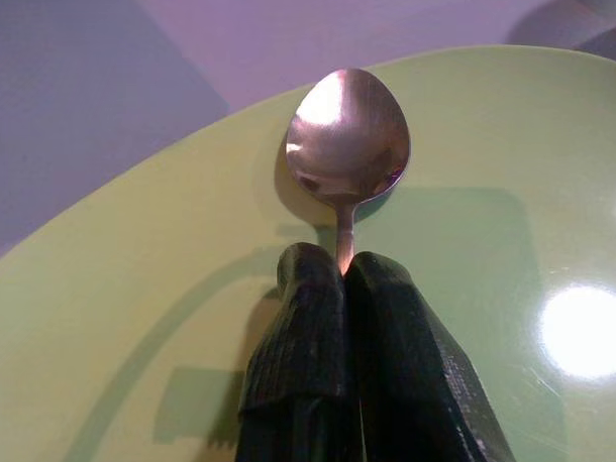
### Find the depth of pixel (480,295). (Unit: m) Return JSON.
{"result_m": 0.105}

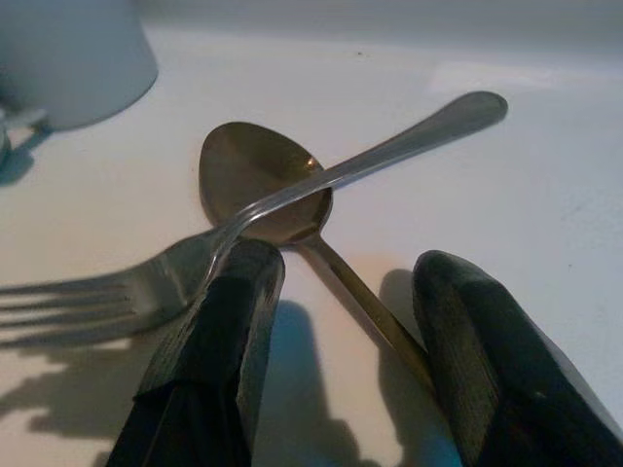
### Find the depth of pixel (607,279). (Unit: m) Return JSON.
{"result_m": 0.107}

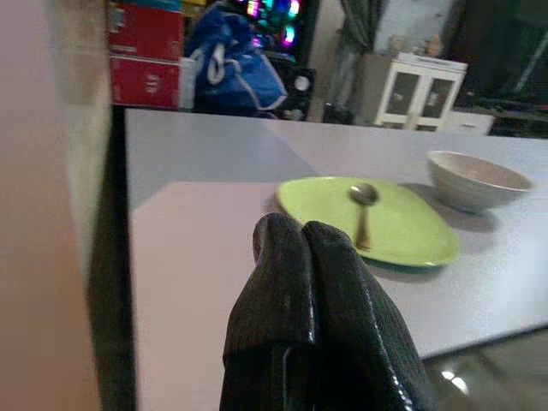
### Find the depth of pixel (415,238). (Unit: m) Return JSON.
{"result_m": 0.424}

